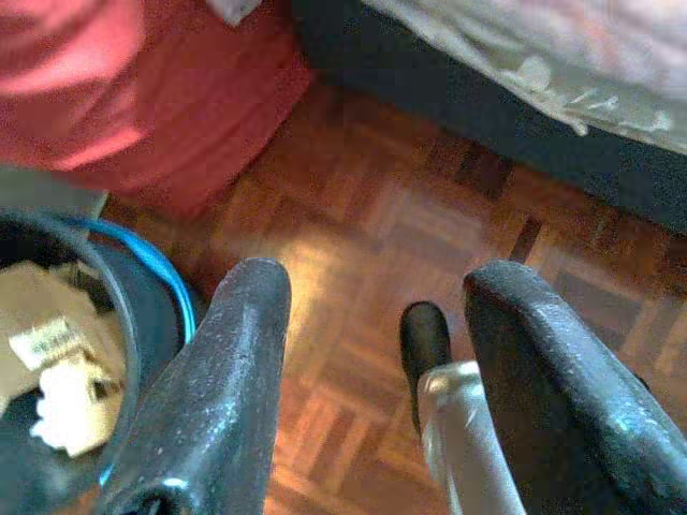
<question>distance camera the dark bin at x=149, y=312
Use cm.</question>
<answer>Maybe 44.8 centimetres.</answer>
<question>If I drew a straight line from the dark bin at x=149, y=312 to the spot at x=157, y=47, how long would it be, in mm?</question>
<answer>I get 259 millimetres.</answer>
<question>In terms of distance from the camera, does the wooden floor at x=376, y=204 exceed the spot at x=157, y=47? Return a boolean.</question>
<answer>true</answer>
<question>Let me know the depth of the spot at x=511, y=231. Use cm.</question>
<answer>I'd say 66.0 centimetres.</answer>
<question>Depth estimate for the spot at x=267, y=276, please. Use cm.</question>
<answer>I'd estimate 9.0 centimetres.</answer>
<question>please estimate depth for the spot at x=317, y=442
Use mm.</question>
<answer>Around 671 millimetres.</answer>
